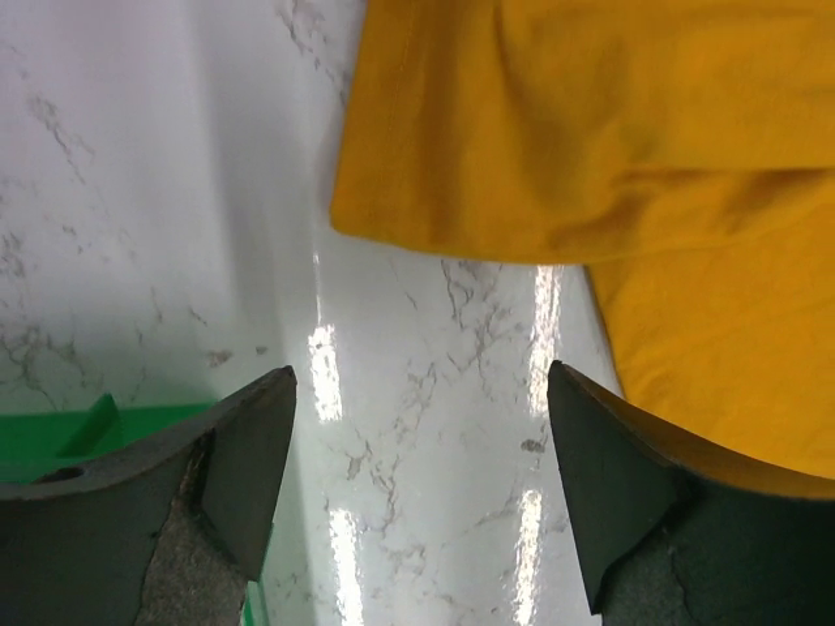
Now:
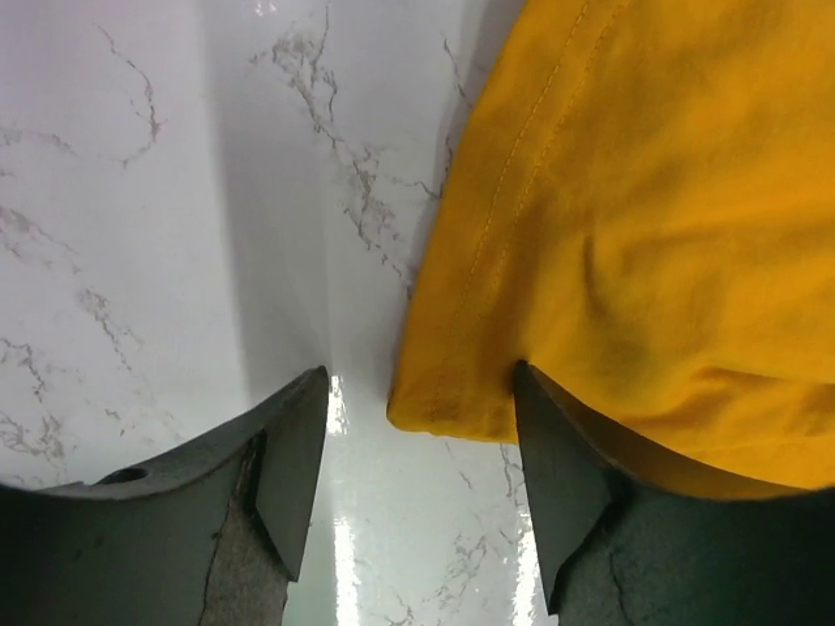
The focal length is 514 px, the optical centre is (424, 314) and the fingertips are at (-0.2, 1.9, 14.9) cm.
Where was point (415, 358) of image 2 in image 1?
[351, 162]
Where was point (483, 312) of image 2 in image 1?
[415, 114]
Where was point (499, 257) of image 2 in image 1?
[423, 51]
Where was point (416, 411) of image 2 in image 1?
[355, 214]
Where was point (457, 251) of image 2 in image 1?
[382, 51]
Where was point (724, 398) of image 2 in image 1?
[646, 198]
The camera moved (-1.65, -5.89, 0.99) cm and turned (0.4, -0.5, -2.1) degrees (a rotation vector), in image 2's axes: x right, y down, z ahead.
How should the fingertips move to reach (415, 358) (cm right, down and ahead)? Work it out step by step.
In image 1: (351, 162)
Lens distortion: small
With the camera's turn undone = (351, 162) rotated by (-0.4, 0.5, 2.1) degrees = (361, 164)
Shift in y = 164 - 358 = -194 px
Pixels from centre = 164 - 314 = -150 px
Depth = (focal length * move down - pixels from centre * move ahead) / shift = (514 * (-5.89) - (-150) * 0.99) / (-194) = (-3027.46 - (-148.5)) / (-194) = -2878.96 / (-194) = 14.8 cm
Right of the camera = (x - centre x) * depth / focal length = (415 - 424) * 14.8 / 514 = -0.3 cm
Down from the camera = (y - centre y) * depth / focal length = (358 - 314) * 14.8 / 514 = 1.3 cm
From the fingertips = (right, down, depth) - fingertips = (-0.3, 1.3, 14.8) - (-0.2, 1.9, 14.9) = (-0.1, -0.6, -0.1) cm
Would closing now pinch that exact spot? yes
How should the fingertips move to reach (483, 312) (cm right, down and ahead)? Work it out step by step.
In image 1: (415, 114)
Lens distortion: small
With the camera's turn undone = (415, 114) rotated by (-0.4, 0.5, 2.1) degrees = (427, 118)
Shift in y = 118 - 312 = -194 px
Pixels from centre = 118 - 314 = -196 px
Depth = (focal length * move down - pixels from centre * move ahead) / shift = (514 * (-5.89) - (-196) * 0.99) / (-194) = (-3027.46 - (-194.04)) / (-194) = -2833.42 / (-194) = 14.6 cm
Right of the camera = (x - centre x) * depth / focal length = (483 - 424) * 14.6 / 514 = 1.7 cm
Down from the camera = (y - centre y) * depth / focal length = (312 - 314) * 14.6 / 514 = -0.1 cm
From the fingertips = (right, down, depth) - fingertips = (1.7, -0.1, 14.6) - (-0.2, 1.9, 14.9) = (1.9, -2.0, -0.3) cm
Would closing now pinch that exact spot? maybe
